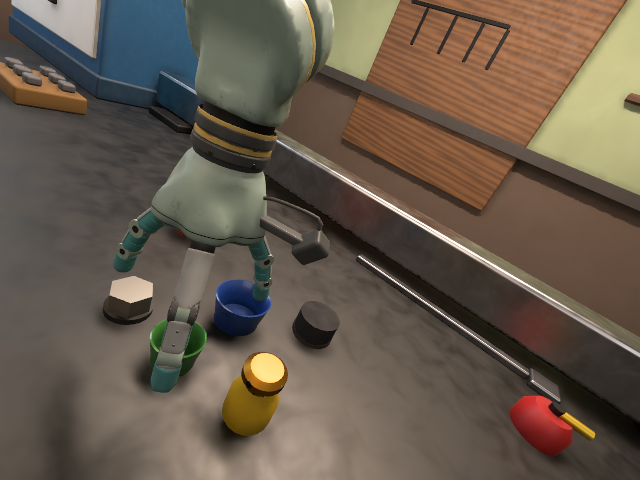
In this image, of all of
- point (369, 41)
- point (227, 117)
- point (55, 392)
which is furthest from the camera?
point (369, 41)

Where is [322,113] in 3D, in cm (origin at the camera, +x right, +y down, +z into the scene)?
(2.4, -119.9, 291.3)

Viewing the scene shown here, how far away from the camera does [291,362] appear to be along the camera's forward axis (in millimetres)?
430

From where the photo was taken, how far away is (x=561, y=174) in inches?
77.86

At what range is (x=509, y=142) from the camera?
210.0 cm

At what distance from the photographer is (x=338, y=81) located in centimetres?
276.5

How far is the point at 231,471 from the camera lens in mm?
290

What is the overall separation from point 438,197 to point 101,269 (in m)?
2.425

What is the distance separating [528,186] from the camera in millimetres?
2142

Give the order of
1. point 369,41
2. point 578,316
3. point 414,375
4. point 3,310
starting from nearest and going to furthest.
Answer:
point 3,310
point 414,375
point 578,316
point 369,41

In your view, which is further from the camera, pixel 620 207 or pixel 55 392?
pixel 620 207

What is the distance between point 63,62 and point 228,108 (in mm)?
1472

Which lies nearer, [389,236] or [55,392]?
[55,392]

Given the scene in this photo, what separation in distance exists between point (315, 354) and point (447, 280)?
0.427 m

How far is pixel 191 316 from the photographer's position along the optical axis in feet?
0.707

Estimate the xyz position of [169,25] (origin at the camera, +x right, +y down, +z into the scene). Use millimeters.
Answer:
(-561, -800, 1146)

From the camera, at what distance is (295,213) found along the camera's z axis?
0.916 metres

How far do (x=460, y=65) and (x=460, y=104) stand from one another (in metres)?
0.267

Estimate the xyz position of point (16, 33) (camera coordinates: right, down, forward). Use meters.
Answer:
(-1.358, -0.924, 1.375)

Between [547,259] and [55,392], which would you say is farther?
[547,259]

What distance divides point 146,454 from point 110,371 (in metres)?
0.097

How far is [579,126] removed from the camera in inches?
76.86

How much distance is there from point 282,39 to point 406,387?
1.588ft
